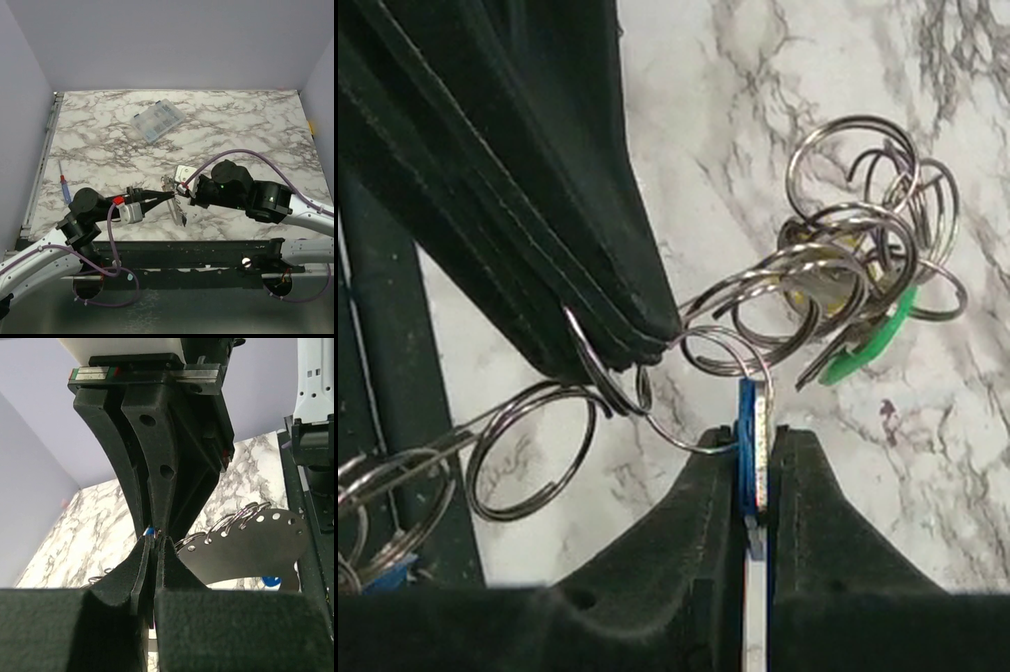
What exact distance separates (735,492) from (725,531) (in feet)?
0.05

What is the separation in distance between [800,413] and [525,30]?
31.6 centimetres

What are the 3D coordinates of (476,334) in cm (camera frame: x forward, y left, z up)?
(38.8, 9.0, 0.0)

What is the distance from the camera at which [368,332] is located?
385mm

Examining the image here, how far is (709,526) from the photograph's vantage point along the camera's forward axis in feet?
0.31

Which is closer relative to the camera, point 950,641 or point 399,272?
point 950,641

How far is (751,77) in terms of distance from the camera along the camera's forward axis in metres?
0.43

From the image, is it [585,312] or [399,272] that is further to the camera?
[399,272]

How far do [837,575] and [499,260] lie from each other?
0.175ft

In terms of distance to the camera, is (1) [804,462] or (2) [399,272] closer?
(1) [804,462]

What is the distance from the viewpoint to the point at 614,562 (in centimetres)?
8.6

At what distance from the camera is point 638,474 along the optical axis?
384 millimetres

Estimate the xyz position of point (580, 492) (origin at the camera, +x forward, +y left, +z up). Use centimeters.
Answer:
(37.9, 4.2, -7.3)

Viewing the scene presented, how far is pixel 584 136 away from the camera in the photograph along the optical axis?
0.11 meters

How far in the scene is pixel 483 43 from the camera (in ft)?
0.29

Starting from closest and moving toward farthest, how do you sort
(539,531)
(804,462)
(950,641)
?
(950,641) < (804,462) < (539,531)

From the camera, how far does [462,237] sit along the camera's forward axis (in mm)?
96

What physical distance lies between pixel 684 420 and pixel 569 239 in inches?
11.83

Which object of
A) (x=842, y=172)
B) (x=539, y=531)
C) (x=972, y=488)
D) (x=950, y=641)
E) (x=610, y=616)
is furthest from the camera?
(x=842, y=172)

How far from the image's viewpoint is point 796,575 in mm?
78

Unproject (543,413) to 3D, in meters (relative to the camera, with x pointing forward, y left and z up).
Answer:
(0.384, 0.059, -0.036)

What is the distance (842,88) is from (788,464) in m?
0.37

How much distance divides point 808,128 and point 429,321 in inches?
8.62
